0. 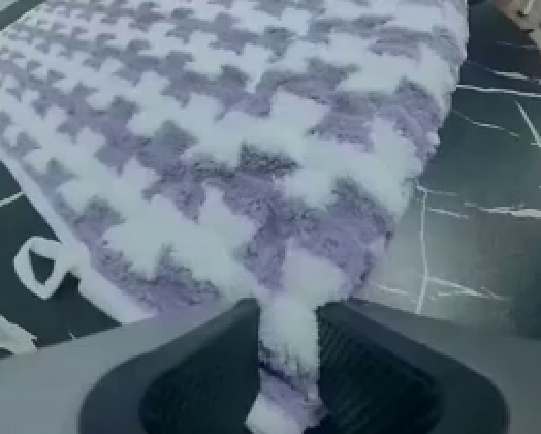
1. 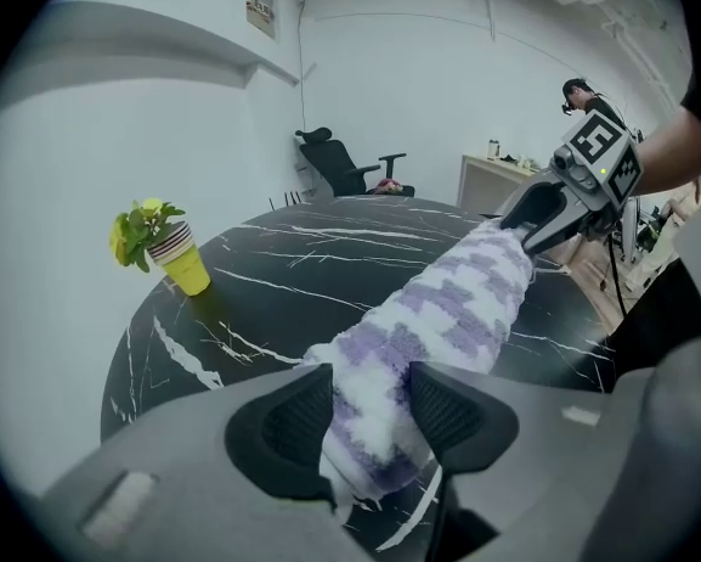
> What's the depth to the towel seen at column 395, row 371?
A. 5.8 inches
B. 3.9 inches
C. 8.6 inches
B
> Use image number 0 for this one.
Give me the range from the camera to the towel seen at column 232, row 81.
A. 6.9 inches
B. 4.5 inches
A
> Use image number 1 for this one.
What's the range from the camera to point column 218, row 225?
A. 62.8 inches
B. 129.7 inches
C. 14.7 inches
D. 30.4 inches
D
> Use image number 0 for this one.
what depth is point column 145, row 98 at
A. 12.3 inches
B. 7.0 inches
B
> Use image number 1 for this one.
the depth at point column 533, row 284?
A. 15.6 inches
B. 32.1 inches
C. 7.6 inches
C
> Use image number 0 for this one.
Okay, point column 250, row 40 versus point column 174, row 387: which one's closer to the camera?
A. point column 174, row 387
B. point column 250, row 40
A
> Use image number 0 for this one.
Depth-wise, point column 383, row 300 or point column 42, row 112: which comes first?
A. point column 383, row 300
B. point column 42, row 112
A
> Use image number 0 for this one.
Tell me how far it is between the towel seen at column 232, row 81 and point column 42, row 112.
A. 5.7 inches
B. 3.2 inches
A
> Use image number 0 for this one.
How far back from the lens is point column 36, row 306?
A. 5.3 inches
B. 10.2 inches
A
